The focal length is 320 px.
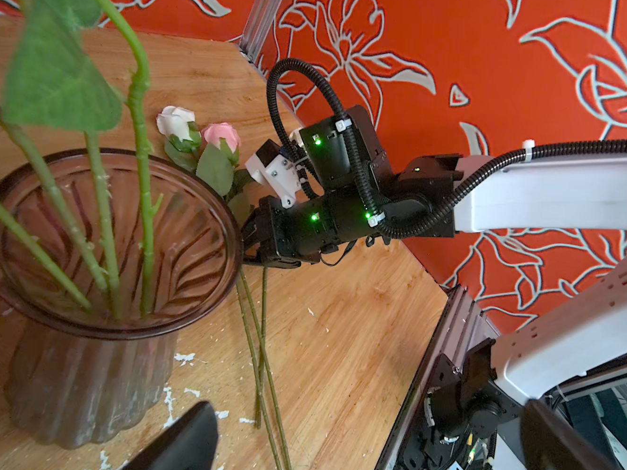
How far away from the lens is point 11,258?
14.5cm

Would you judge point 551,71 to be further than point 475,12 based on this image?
No

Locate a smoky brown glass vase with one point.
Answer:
[102, 384]

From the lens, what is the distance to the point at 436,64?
0.57m

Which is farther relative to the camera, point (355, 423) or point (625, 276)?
point (355, 423)

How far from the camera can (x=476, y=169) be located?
10.19 inches

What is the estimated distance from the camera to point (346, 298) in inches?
19.57

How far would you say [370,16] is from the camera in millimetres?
617

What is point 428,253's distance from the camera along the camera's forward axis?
2.353ft

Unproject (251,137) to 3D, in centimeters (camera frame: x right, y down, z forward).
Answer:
(-10.6, -16.4, 59.6)

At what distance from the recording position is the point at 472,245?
2.120 feet

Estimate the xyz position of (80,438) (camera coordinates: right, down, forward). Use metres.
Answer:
(-0.161, 0.134, 0.255)

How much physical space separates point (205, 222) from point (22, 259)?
0.246ft

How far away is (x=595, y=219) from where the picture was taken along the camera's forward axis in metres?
0.22

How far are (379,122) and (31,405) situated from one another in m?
0.64

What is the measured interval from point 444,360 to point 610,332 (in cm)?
29.8

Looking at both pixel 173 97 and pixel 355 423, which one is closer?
pixel 355 423
